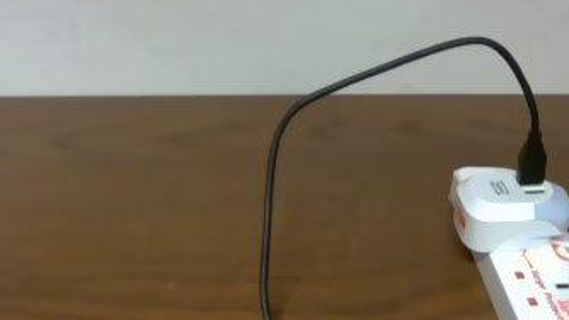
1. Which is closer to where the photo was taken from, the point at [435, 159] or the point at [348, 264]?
the point at [348, 264]
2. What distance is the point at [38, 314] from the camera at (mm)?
342 millimetres
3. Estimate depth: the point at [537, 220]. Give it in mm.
330 millimetres
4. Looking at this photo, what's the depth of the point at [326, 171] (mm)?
467 millimetres
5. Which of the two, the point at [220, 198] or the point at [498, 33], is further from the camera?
the point at [498, 33]
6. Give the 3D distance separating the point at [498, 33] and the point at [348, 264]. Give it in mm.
367 millimetres
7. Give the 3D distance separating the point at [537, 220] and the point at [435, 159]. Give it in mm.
151 millimetres
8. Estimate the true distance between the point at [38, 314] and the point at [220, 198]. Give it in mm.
151 millimetres
